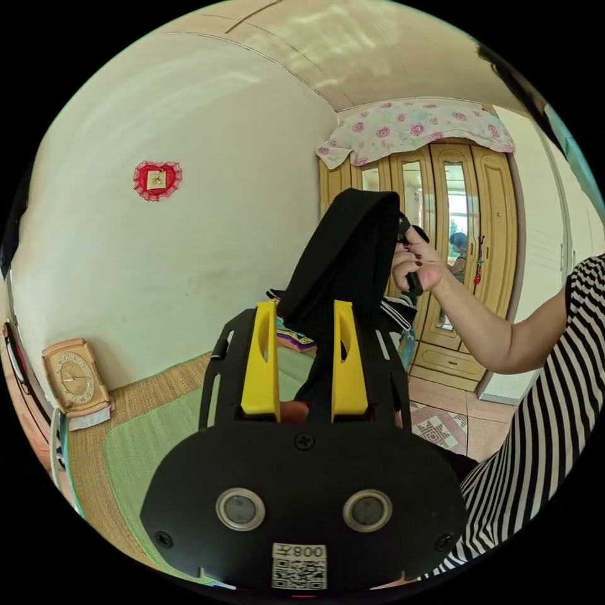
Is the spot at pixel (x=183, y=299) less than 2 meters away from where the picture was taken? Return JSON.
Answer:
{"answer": true}
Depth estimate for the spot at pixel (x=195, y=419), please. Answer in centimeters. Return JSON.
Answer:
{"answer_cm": 56.4}
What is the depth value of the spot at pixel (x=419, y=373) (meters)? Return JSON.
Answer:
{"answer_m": 1.525}
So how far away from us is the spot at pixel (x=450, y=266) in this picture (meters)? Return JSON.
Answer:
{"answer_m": 1.188}
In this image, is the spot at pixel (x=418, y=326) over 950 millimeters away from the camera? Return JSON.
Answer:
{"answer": true}
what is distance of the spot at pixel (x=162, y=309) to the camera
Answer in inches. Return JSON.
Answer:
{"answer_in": 31.1}
